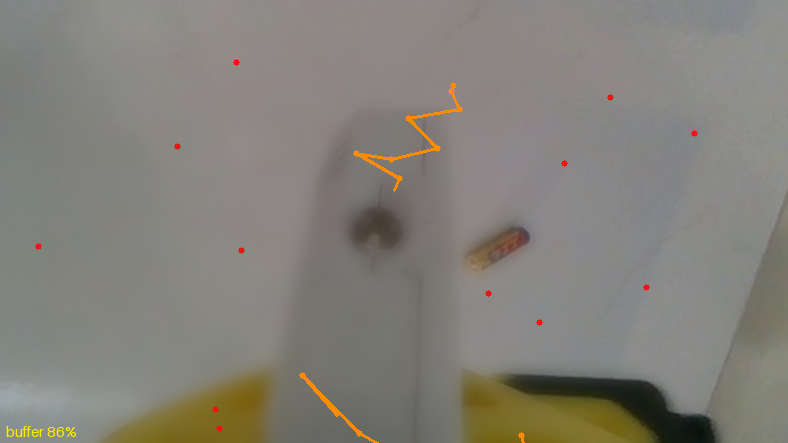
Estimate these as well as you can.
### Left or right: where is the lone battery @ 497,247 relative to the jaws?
Right.

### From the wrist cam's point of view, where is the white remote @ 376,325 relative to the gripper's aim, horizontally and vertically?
Right 0.1 cm, up 3.0 cm.

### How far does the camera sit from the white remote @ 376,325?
6.3 cm.

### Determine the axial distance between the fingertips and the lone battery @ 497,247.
22.3 cm.

